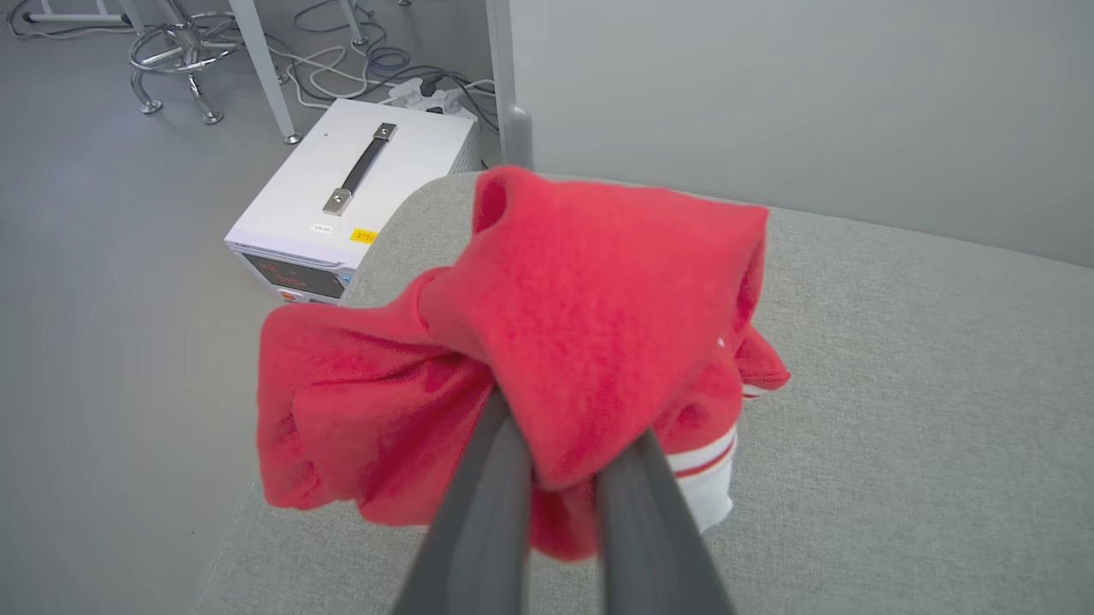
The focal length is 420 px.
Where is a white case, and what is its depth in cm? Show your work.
Pixel: (359, 196)
Edge pixels: (256, 278), (432, 112)
Span in pixels = √((432 - 256)² + (278 - 112)²) = 242 px
Real span ≈ 39.5 cm
Depth = focal length · real span / span in pixels = 420 · 39.5 / 242 = 68.6 cm
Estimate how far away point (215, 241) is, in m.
0.809
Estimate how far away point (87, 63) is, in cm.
112.8
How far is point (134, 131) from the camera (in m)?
0.977
